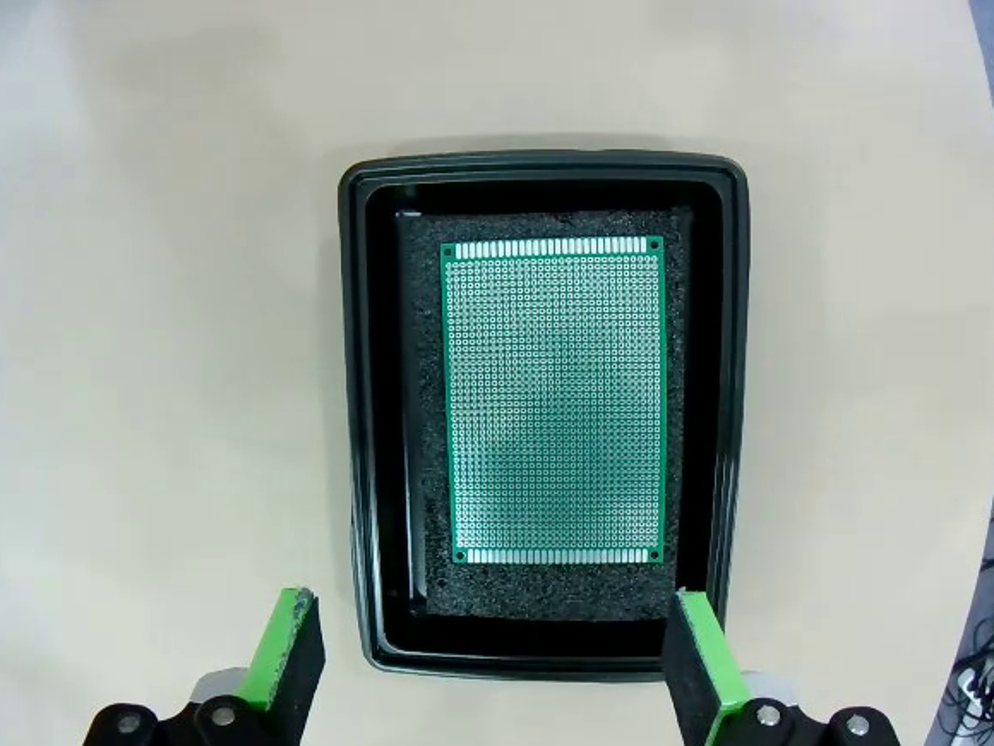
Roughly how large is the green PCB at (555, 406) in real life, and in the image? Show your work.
Physical size: about 11.9 cm
Edges: (552, 238), (558, 562)
Size in the image = sqrt((558 - 552)^2 + (562 - 238)^2) = 324 px
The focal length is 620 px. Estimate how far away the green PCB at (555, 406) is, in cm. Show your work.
Depth = focal length * physical size / size in the image = 620 * 11.9 / 324 = 22.8 cm
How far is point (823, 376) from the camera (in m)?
0.217
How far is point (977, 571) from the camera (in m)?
0.218
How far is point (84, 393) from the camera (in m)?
0.261
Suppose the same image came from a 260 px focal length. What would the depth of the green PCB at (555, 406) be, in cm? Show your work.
Depth = focal length * physical size / size in the image = 260 * 11.9 / 324 = 9.5 cm
